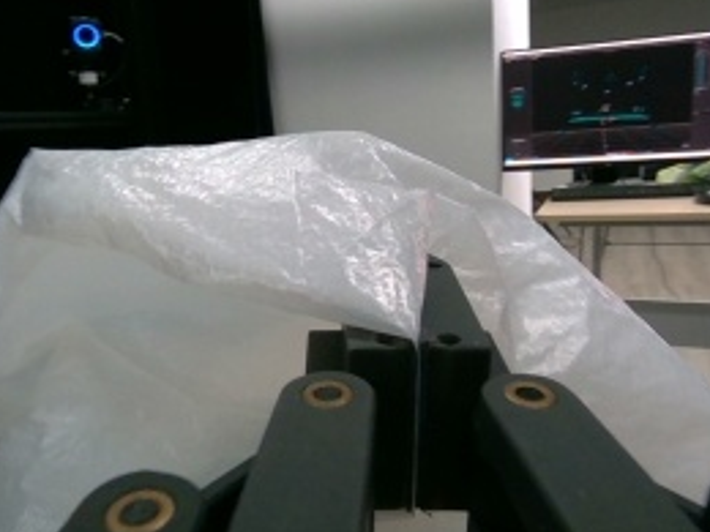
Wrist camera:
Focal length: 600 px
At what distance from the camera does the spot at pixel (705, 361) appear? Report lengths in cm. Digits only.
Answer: 225.2
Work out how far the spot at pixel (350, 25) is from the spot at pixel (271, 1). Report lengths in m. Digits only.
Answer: 0.283
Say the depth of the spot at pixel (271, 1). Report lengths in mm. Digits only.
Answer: 1871
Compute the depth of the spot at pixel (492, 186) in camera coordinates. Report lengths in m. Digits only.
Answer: 1.780
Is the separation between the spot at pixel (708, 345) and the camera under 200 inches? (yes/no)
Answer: Yes.
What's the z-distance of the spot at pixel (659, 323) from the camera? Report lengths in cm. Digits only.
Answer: 179.2
